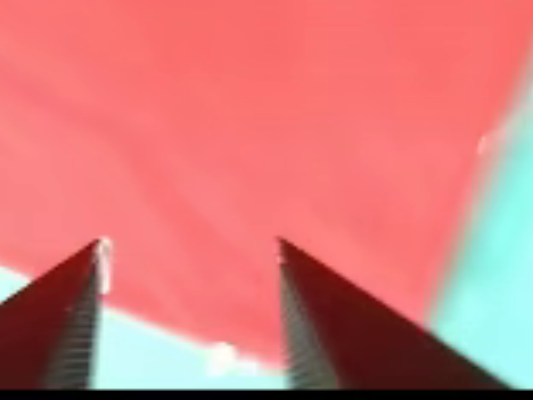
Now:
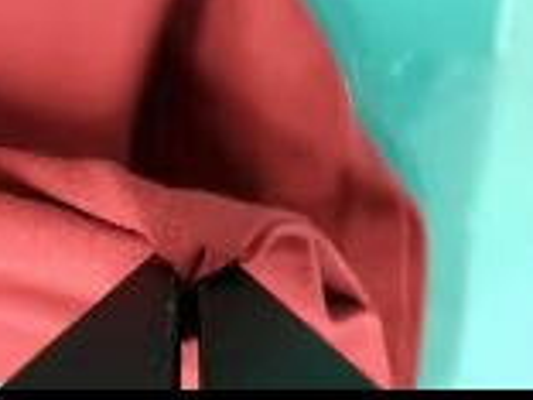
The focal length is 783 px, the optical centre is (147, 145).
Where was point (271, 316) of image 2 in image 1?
on the gripper
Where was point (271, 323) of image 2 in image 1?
on the gripper
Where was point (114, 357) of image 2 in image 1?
on the gripper
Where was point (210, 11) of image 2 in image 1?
out of view
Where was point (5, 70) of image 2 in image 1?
out of view
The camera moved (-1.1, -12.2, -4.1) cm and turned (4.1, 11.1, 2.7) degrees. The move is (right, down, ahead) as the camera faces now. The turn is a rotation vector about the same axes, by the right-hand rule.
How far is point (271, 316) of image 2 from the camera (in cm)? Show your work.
Match in image 1: it moves with the camera, so can't triangulate
Depth by eye ≈ 12.6 cm
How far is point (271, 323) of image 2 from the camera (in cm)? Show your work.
Match in image 1: it moves with the camera, so can't triangulate
Depth by eye ≈ 12.4 cm
